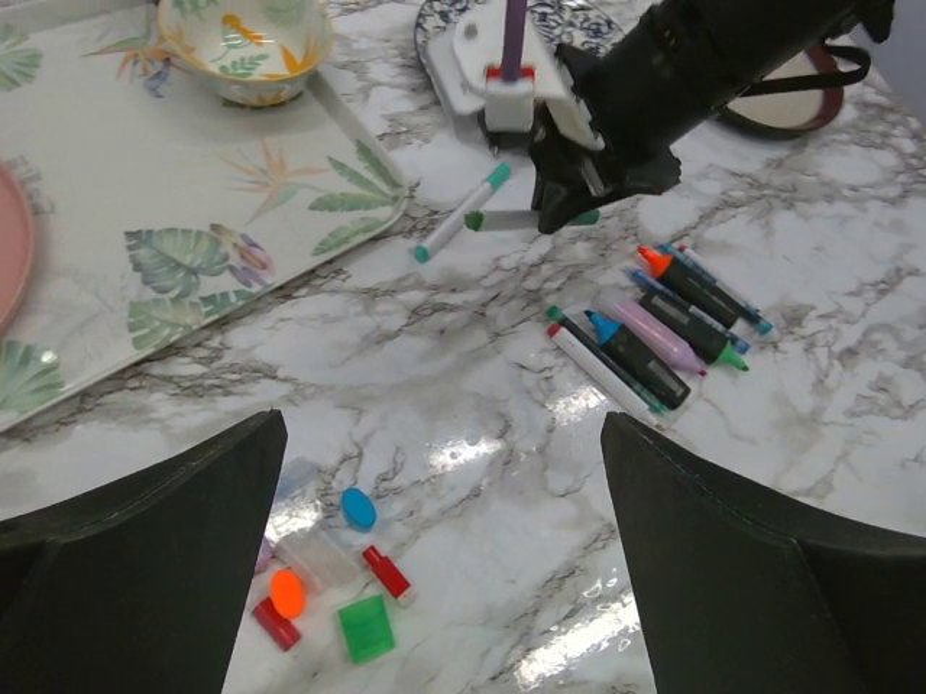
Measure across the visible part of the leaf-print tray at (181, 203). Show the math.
Real size ≈ 24.4 cm
Opposite edges: (35, 218), (397, 218)
Apparent size = 397 - 35 = 362 px
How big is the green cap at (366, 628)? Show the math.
Real size ≈ 3.1 cm
Opposite edges: (358, 602), (375, 657)
Apparent size = √((375 - 358)² + (657 - 602)²) = 58 px
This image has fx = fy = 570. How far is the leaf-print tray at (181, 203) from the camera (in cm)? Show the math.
Depth = focal length × real size / apparent size = 570 × 24.4 / 362 = 38.4 cm
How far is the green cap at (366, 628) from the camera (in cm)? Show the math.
Depth = focal length × real size / apparent size = 570 × 3.1 / 58 = 30.5 cm
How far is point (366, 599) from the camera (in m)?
0.329
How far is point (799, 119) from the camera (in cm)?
57.9
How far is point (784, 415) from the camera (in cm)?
44.8
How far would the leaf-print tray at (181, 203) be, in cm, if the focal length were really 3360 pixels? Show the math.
Depth = focal length × real size / apparent size = 3360 × 24.4 / 362 = 226.5 cm
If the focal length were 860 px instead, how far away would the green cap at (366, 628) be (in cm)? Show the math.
Depth = focal length × real size / apparent size = 860 × 3.1 / 58 = 46.0 cm
